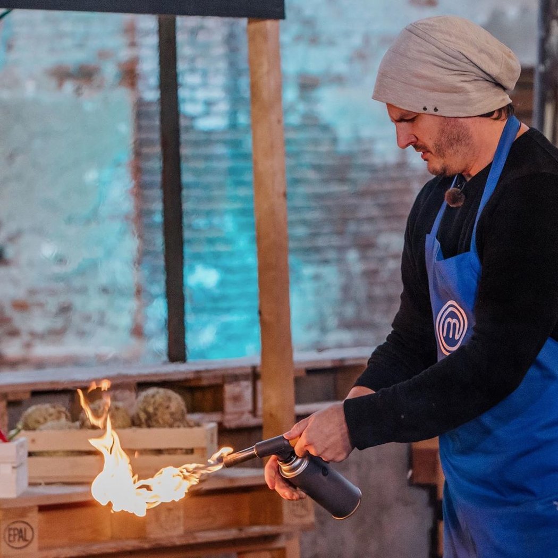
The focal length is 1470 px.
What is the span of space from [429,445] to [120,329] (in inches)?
62.7

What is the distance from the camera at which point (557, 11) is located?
784cm

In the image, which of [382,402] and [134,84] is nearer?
[382,402]

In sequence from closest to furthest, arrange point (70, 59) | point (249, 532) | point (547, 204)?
point (547, 204)
point (249, 532)
point (70, 59)

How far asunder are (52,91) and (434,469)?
258 cm

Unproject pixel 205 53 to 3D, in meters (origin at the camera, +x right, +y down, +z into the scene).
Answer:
(-0.36, -1.11, 7.22)

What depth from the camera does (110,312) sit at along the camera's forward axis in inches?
279

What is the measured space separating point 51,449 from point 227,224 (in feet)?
6.43

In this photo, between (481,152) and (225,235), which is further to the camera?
(225,235)

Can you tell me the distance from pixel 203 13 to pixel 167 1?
0.15 m

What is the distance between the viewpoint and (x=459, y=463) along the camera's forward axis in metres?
3.45

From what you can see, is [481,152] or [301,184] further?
[301,184]

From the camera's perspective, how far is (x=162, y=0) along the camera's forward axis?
551cm

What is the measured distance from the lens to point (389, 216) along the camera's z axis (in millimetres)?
7823

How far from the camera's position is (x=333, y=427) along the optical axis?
123 inches

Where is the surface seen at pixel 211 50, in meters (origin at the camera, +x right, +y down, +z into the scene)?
(-0.33, -1.13, 7.25)

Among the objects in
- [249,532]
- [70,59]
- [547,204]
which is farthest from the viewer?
[70,59]

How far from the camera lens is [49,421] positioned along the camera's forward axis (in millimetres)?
5928

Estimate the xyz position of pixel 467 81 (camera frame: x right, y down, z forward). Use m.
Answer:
(0.41, -0.43, 3.20)

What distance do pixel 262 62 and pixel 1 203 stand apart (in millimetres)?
1683

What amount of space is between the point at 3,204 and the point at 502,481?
13.3 ft

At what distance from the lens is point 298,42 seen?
7.56 meters

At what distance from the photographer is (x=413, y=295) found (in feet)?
12.9
